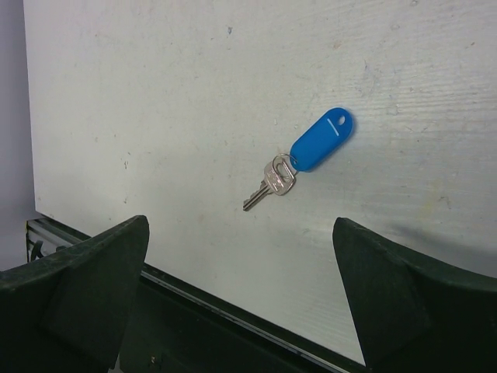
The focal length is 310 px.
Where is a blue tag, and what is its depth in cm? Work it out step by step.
Pixel: (331, 130)
Edge pixels: (293, 166), (349, 113)
Apparent size = √((349 − 293)² + (166 − 113)²) = 77 px
Actual size ≈ 4.8 cm
Distance = focal length × actual size ÷ apparent size = 310 × 4.8 ÷ 77 = 19.3 cm
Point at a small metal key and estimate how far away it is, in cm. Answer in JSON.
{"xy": [275, 183], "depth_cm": 21.8}
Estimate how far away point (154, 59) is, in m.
0.31
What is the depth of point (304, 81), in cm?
19.8
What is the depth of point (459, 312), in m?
0.06
